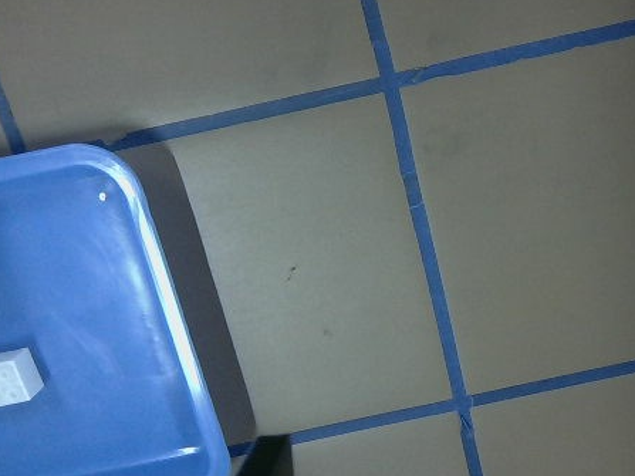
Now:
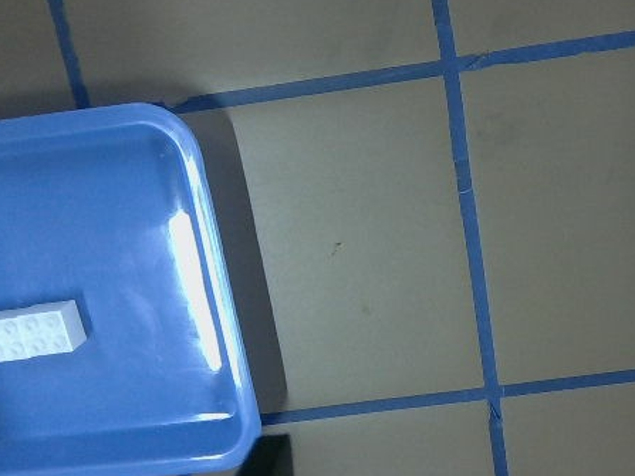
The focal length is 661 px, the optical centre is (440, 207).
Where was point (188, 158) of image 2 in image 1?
[130, 194]
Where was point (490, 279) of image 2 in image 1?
[449, 291]
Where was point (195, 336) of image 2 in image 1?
[155, 373]
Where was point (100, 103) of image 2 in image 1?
[35, 146]
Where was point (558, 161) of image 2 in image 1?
[506, 168]
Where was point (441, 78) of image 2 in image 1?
[381, 95]
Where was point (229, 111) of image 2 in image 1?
[169, 144]
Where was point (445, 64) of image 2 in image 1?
[384, 81]
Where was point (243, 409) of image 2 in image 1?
[210, 443]
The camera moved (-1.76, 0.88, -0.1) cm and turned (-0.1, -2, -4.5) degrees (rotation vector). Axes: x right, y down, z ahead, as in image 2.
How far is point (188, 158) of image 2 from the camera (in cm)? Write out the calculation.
Match in image 1: (130, 194)
Lens distortion: small
Without the rotation = (130, 194) rotated by (0.1, 2, 4.5) degrees = (160, 170)
Disparity in x = 160 - 188 = -28 px
Pixels from centre = 160 - 440 = -280 px
Depth = (focal length * move right - pixels from centre * move ahead) / disparity = (661 * (-1.76) - (-280) * (-0.1)) / (-28) = (-1163.36 - 28) / (-28) = -1191.36 / (-28) = 42.5 cm
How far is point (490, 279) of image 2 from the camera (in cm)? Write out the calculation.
Match in image 1: (449, 291)
Lens distortion: small
Without the rotation = (449, 291) rotated by (0.1, 2, 4.5) degrees = (465, 291)
Disparity in x = 465 - 490 = -25 px
Pixels from centre = 465 - 440 = 25 px
Depth = (focal length * move right - pixels from centre * move ahead) / disparity = (661 * (-1.76) - 25 * (-0.1)) / (-25) = (-1163.36 - (-2.5)) / (-25) = -1160.86 / (-25) = 46.4 cm
